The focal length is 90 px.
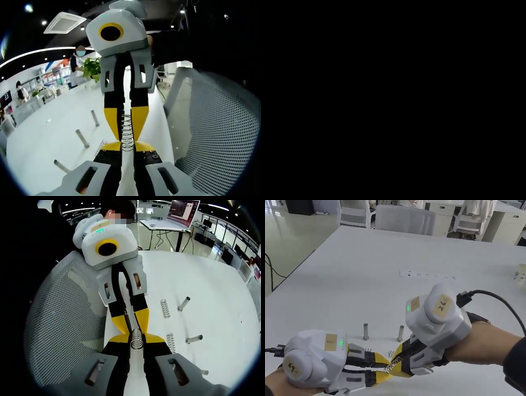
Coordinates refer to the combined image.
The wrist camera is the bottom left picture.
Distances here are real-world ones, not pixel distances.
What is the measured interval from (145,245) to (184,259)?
1.774m

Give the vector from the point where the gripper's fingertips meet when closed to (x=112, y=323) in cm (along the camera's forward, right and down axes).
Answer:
(9.1, -6.0, 0.9)

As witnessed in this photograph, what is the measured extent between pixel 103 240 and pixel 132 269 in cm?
6.3

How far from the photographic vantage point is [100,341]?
0.208 meters

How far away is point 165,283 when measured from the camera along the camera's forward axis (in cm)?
28.0

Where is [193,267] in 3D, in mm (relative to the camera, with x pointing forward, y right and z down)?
(333, 291, -145)

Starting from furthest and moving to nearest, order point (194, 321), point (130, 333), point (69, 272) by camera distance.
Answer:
point (194, 321) → point (69, 272) → point (130, 333)

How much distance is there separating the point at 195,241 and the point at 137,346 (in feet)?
13.963

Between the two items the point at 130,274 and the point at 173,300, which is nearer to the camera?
the point at 130,274

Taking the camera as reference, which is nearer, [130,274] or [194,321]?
[130,274]

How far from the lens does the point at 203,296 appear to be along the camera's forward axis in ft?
0.780

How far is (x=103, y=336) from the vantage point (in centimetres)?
22.5

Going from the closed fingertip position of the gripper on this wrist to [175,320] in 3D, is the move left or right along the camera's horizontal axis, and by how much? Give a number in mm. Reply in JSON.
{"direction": "right", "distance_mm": 106}

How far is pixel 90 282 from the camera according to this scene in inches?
8.81

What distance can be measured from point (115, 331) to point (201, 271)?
1.459 ft

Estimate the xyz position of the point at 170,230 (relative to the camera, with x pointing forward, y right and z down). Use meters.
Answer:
(0.325, 0.194, -0.347)

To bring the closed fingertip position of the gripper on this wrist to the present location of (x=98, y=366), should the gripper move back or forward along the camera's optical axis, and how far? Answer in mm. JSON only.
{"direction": "back", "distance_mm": 80}

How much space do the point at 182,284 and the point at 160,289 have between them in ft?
0.292

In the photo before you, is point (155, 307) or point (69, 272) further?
point (155, 307)

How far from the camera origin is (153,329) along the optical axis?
198mm

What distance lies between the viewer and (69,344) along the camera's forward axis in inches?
4.98

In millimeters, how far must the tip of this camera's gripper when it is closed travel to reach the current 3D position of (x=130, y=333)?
13

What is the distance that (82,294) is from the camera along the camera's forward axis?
0.191 m

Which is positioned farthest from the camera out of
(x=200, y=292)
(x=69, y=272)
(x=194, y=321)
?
(x=200, y=292)

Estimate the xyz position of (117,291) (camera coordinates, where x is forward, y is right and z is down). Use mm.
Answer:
(136, -26, -8)

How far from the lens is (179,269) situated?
32.3 cm

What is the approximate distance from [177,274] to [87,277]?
0.317 m
